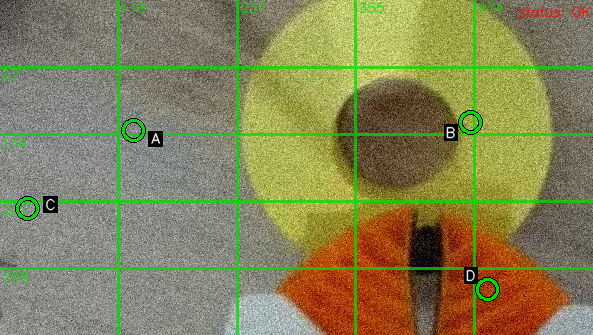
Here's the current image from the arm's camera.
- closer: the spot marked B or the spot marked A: spot marked B
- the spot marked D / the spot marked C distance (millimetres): 156
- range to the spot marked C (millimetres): 241
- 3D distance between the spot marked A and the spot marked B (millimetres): 106
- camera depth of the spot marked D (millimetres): 161
